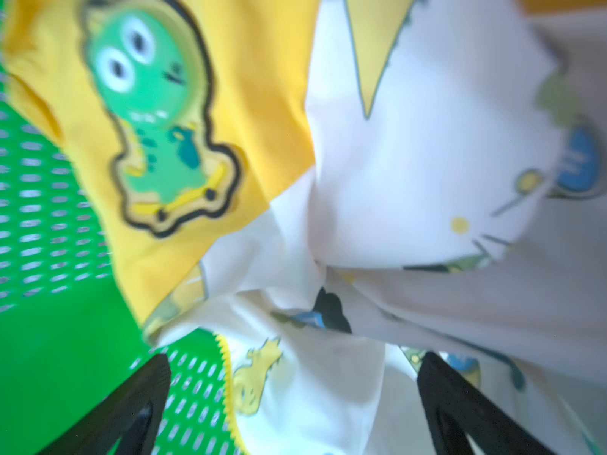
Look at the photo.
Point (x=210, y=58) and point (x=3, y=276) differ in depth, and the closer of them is point (x=210, y=58).
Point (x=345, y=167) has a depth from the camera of 78 mm.
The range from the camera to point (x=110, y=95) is 76 mm.
